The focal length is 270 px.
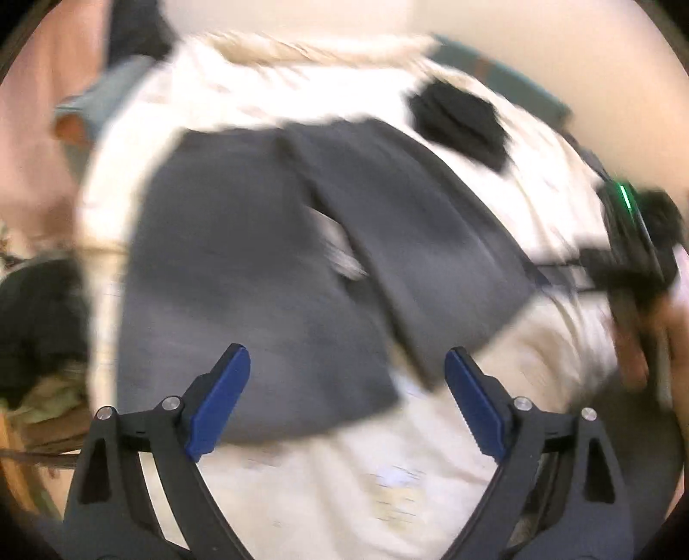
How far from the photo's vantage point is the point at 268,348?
0.215 meters

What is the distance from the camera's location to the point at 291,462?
18.5 centimetres

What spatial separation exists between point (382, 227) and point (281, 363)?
7.69 inches

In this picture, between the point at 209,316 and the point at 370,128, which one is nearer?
the point at 209,316

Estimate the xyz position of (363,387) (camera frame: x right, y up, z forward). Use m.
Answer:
(0.016, -0.095, 0.214)

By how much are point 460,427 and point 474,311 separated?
127mm

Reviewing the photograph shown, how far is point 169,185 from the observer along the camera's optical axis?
28.8cm

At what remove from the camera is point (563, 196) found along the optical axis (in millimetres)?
448

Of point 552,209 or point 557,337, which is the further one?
point 552,209

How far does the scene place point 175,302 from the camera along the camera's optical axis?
0.712 ft

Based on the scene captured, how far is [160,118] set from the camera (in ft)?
1.218

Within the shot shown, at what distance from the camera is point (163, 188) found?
0.931 feet

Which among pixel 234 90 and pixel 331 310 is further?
pixel 234 90

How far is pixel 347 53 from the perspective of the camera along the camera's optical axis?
74.6cm

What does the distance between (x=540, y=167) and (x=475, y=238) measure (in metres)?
0.446

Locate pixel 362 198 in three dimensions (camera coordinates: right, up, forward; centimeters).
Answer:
(2.4, 10.1, 33.5)

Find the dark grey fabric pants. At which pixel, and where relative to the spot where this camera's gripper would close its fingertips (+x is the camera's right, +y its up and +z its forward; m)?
(267,267), offset (-0.075, 0.043, 0.122)

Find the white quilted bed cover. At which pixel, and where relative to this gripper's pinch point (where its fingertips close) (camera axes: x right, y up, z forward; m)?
(344, 482), offset (0.000, -0.140, 0.045)

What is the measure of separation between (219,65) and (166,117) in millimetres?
484
